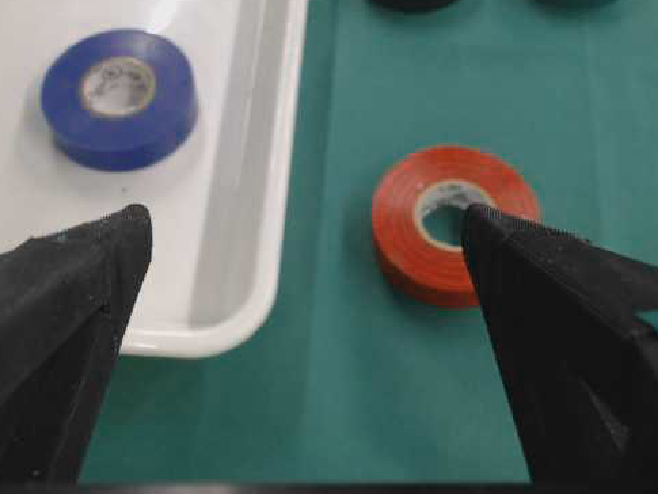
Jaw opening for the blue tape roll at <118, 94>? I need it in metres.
0.071

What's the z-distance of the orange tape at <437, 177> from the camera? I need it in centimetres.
39.2

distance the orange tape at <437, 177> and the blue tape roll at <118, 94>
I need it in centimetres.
16.5

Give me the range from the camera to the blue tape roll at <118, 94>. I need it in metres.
0.435

